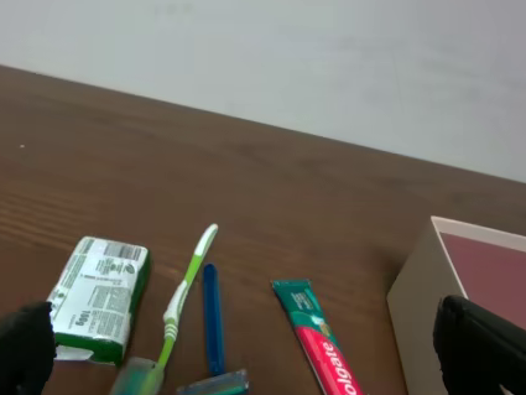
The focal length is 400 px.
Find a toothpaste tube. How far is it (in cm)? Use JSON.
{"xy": [292, 290], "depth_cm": 32.9}
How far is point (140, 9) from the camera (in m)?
0.56
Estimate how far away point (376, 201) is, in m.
0.49
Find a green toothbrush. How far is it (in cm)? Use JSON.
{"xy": [139, 381], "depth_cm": 23.7}
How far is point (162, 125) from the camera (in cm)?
56.1
